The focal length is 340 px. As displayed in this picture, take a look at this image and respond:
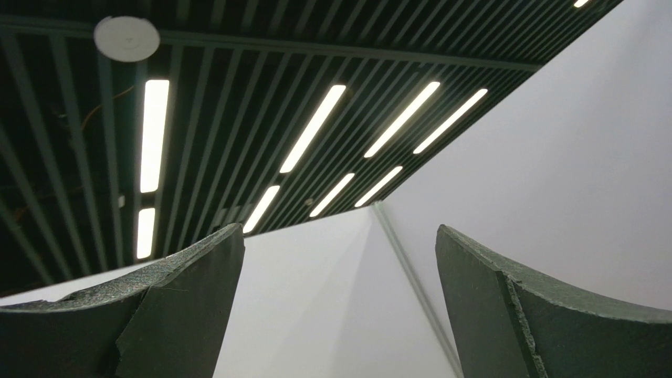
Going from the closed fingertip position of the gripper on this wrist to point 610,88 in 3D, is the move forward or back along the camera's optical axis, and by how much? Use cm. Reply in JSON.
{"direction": "forward", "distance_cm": 60.0}

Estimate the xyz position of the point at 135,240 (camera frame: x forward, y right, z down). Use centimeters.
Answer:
(318.8, -193.3, 45.8)

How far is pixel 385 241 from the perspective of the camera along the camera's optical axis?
4.419 ft

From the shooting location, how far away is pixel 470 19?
7.750 feet

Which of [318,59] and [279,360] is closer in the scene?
[279,360]

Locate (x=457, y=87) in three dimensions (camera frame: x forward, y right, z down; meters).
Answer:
(3.136, 1.078, -0.962)

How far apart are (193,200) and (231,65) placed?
60.19 inches

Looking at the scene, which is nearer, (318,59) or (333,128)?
(318,59)

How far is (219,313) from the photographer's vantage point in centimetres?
12.0

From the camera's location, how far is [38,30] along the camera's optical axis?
4.245ft

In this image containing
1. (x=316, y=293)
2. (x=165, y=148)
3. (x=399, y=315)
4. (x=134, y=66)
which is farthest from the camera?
(x=165, y=148)

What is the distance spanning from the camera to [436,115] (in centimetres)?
344.7

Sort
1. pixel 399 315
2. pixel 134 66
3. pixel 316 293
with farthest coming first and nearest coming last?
pixel 134 66 → pixel 399 315 → pixel 316 293

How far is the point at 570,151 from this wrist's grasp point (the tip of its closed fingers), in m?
0.881

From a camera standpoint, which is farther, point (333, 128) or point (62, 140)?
point (333, 128)

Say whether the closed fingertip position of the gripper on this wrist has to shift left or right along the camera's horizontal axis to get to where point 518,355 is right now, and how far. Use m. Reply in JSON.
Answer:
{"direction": "right", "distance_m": 0.043}

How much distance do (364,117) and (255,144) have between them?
962 mm

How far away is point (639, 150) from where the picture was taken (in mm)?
719

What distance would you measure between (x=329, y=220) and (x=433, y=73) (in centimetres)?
203.7

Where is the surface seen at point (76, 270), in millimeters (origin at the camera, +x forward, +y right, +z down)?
(3239, -2537, 750)

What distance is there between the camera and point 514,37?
2.761m

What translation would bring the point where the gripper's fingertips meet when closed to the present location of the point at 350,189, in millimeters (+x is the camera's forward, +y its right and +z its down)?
(4070, 126, -55)

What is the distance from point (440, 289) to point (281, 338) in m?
0.570

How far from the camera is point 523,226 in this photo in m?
0.930

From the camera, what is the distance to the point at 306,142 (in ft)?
9.518

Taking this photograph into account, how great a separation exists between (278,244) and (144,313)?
1082mm

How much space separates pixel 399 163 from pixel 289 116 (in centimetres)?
192.1
